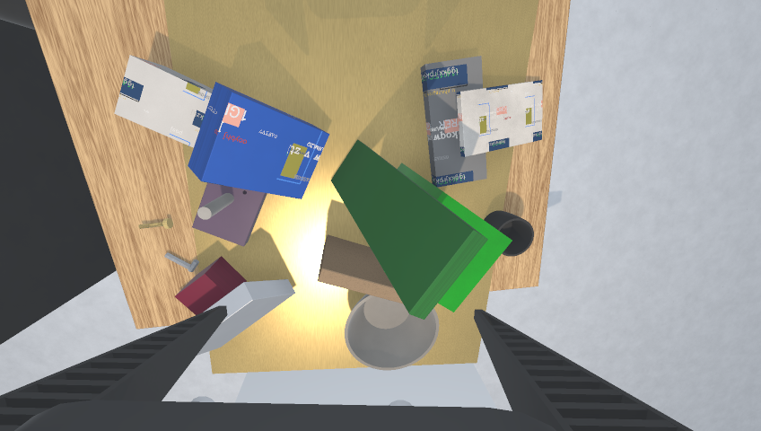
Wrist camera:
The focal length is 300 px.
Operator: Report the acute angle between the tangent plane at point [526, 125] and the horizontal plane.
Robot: ~16 deg
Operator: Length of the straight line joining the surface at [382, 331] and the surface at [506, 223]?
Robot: ~221 mm
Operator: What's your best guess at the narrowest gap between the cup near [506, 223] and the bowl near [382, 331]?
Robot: ~103 mm
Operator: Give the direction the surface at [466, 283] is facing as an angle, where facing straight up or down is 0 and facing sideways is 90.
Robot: ~0 deg
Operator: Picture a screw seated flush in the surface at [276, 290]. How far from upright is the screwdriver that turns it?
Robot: ~90 deg
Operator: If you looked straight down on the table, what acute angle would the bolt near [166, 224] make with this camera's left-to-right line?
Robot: ~5 deg
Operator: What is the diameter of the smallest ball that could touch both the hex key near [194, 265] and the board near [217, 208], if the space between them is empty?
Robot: ~46 mm
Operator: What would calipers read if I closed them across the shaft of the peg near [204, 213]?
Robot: ~12 mm
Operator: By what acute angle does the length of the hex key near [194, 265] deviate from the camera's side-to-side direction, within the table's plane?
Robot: ~37 deg
